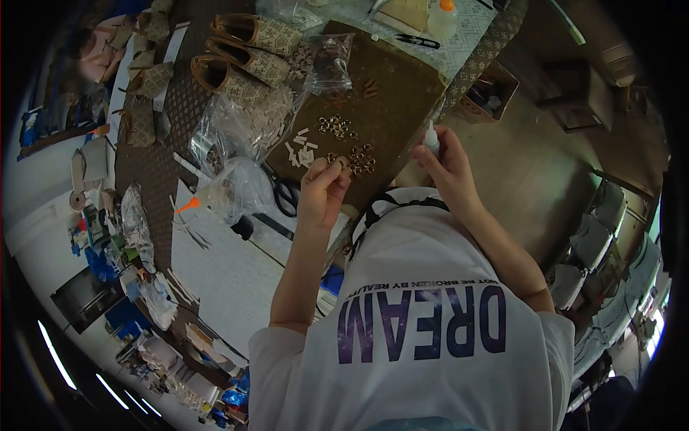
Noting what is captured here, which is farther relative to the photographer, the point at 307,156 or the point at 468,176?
the point at 307,156

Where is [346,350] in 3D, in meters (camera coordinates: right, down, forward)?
(0.007, 0.120, 0.183)

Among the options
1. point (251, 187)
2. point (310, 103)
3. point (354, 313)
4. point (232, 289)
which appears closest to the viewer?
point (354, 313)

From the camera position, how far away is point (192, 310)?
3.479 feet

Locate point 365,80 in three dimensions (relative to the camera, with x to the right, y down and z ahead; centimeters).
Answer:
(6.2, -33.4, 44.0)

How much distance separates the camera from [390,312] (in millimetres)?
192

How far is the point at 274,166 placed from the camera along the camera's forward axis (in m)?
0.578

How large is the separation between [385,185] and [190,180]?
70.2 centimetres

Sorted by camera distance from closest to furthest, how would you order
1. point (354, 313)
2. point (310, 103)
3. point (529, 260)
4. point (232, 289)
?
1. point (354, 313)
2. point (529, 260)
3. point (310, 103)
4. point (232, 289)

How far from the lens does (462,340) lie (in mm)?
164

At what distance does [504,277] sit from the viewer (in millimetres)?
261

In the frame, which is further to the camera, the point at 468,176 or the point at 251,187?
the point at 251,187

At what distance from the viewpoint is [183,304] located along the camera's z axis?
3.571 feet

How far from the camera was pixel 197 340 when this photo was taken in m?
1.199

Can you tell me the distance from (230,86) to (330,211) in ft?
1.183

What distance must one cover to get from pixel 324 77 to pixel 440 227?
1.377 ft

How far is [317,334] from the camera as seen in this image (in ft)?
0.701

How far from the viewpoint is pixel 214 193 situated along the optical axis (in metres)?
0.564

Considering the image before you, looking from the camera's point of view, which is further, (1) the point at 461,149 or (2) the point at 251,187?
(2) the point at 251,187

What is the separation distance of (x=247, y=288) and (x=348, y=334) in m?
0.727

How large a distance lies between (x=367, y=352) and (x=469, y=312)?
10.5cm

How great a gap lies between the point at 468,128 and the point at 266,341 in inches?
53.21

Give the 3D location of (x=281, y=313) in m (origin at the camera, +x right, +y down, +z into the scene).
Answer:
(-0.106, 0.167, 0.374)
